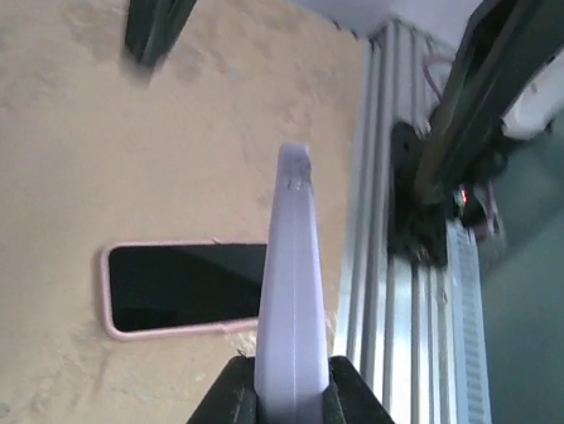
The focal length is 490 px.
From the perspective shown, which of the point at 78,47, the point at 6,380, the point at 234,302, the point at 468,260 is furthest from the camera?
the point at 468,260

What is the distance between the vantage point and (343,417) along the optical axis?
6.7cm

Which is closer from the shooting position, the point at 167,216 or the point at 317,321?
the point at 317,321

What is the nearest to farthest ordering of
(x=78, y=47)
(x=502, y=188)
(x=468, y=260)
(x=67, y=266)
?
(x=67, y=266) < (x=78, y=47) < (x=468, y=260) < (x=502, y=188)

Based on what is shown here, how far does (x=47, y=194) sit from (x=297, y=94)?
301 millimetres

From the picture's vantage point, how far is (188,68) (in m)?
0.522

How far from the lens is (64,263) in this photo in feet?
1.209

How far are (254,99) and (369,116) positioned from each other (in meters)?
0.154

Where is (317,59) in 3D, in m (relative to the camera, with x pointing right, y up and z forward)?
(0.045, 0.193, 0.624)

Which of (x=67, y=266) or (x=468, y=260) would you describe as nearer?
(x=67, y=266)

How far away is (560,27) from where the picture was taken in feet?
0.365

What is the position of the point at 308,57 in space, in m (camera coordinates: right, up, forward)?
(0.034, 0.194, 0.619)

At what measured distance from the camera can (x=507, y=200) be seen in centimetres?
64.0

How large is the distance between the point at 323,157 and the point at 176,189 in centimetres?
17.6

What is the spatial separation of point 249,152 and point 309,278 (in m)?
0.412

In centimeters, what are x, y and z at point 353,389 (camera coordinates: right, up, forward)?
(1.1, -2.7, 7.5)

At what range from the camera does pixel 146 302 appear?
0.370 metres

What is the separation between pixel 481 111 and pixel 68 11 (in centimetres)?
49.0

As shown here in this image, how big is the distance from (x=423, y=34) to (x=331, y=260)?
0.471 metres

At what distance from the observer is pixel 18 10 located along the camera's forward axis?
468 millimetres

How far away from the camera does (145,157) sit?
1.459 ft

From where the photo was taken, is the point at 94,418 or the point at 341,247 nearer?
the point at 94,418

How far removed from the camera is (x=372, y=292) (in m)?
0.477
